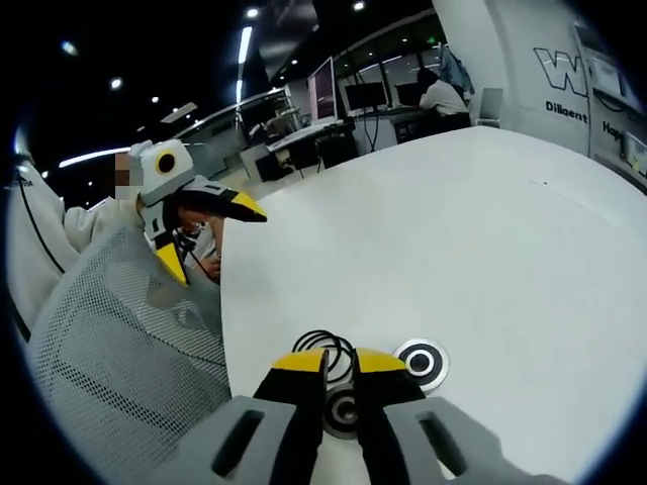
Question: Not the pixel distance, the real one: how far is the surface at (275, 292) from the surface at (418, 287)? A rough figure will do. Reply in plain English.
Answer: ~159 mm

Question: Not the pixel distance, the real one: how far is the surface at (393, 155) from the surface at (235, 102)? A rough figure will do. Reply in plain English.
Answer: ~4649 mm

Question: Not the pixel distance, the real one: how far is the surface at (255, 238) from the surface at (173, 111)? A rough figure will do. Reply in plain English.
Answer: ~4867 mm

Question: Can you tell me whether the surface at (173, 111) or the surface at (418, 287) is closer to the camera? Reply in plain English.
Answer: It's the surface at (418, 287).

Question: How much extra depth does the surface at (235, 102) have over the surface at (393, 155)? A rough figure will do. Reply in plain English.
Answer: About 2907 mm further away.

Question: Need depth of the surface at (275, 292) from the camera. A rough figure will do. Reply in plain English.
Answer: Estimated at 245 mm.

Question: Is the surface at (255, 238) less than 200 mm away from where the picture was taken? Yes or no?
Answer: No.

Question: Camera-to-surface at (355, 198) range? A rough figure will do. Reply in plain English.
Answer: 381 mm.

